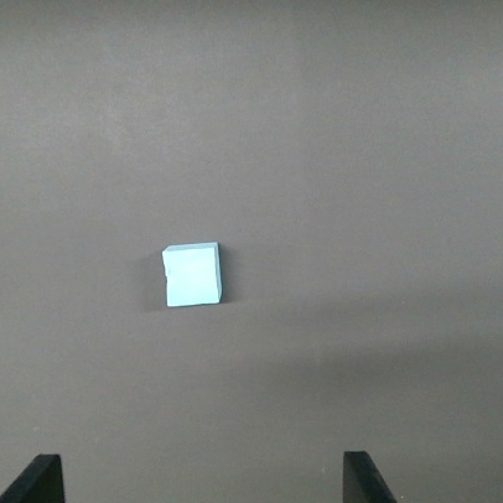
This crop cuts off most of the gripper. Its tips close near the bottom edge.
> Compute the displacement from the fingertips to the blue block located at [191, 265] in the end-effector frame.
left: 0.039 m; up: 0.070 m; forward: 0.370 m
